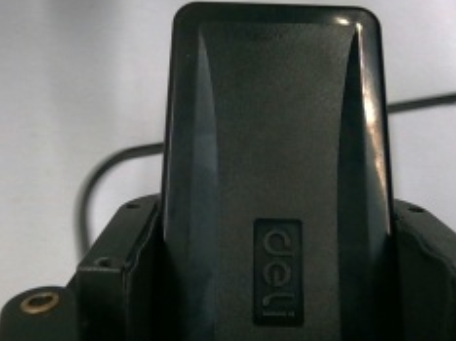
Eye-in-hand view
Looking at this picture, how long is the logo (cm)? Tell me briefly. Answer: Probably 1.8 cm.
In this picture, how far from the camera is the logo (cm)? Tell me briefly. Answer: Looks like 7.7 cm.
